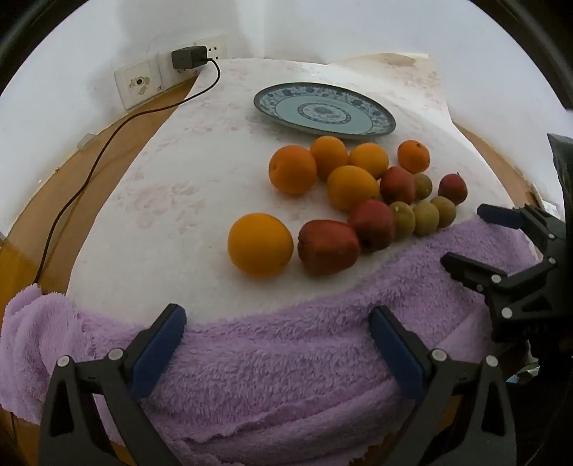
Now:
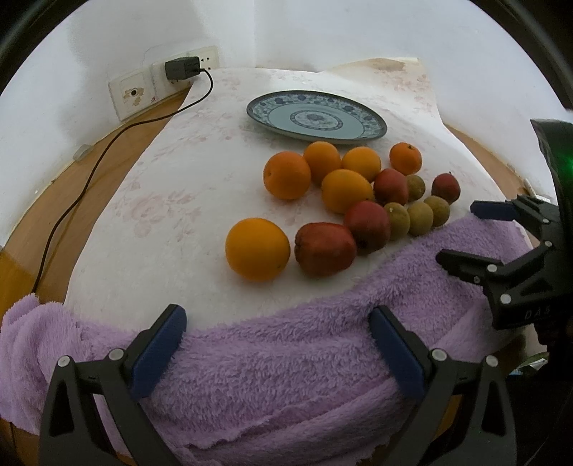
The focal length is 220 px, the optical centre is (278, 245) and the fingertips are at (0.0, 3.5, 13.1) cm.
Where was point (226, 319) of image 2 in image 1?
[227, 315]
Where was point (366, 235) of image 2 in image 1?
[370, 235]
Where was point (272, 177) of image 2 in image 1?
[277, 171]
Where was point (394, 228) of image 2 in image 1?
[399, 228]
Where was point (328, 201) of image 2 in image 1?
[333, 198]
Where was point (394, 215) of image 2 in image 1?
[400, 214]
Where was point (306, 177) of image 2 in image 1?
[312, 173]
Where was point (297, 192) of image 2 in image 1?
[302, 187]
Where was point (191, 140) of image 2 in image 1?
[196, 130]
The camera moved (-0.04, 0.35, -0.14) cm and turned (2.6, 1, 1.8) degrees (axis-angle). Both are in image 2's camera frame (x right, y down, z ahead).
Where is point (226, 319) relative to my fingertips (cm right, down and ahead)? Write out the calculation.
Same point in image 1: (227, 315)
Lens distortion: small
Without the rotation = (227, 315) rotated by (-2.6, -1, -1.8) degrees = (225, 328)
Shift in y = 328 - 319 = 9 px, too small to triangulate
Estimated depth ≈ 11.1 cm
Right of the camera ≈ -2.8 cm
Down from the camera ≈ 4.0 cm
Offset = (right, down, depth) - fingertips = (-2.8, 4.0, 11.1) - (0.0, 3.5, 13.1) = (-2.8, 0.5, -2.0) cm
Would the fingertips close on that exact spot? maybe
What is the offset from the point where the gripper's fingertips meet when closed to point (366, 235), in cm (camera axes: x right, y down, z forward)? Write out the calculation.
Same point in image 1: (370, 235)
Lens distortion: small
Without the rotation = (370, 235) rotated by (-2.6, -1, -1.8) degrees = (365, 242)
Shift in y = 242 - 235 = 7 px, too small to triangulate
Estimated depth ≈ 12.0 cm
Right of the camera ≈ 5.1 cm
Down from the camera ≈ -0.6 cm
Offset = (right, down, depth) - fingertips = (5.1, -0.6, 12.0) - (0.0, 3.5, 13.1) = (5.1, -4.1, -1.1) cm
Would the fingertips close on that exact spot? no
